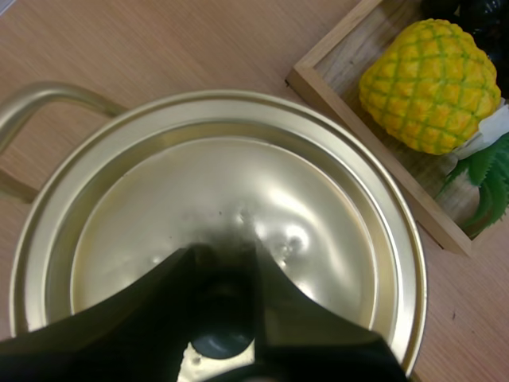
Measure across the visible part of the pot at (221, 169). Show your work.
True size ≈ 16.0 cm
Opposite edges: (33, 204), (419, 241)
Size in pixels = sqrt((419 - 33)^2 + (241 - 204)^2) = 388 px
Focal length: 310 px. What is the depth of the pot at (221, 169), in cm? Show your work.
Distance = focal length * true size / size in pixels = 310 * 16.0 / 388 = 12.8 cm
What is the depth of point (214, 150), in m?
0.136
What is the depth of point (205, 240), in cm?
13.8
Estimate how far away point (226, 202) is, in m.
0.139
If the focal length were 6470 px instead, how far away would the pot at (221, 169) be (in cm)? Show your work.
Distance = focal length * true size / size in pixels = 6470 * 16.0 / 388 = 266.8 cm
